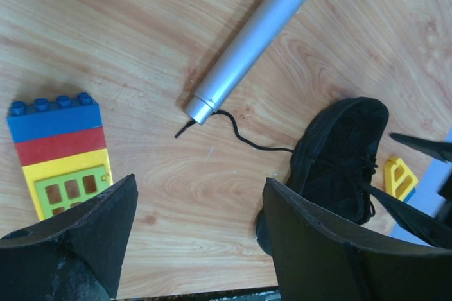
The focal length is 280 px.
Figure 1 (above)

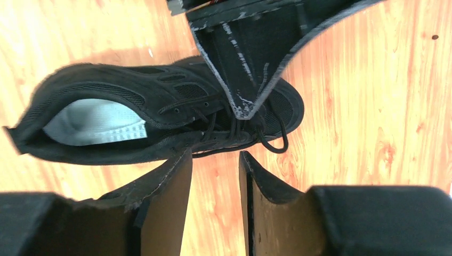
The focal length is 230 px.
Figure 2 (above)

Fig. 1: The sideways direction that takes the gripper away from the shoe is left.
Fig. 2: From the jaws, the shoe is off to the left as seen in the photo.
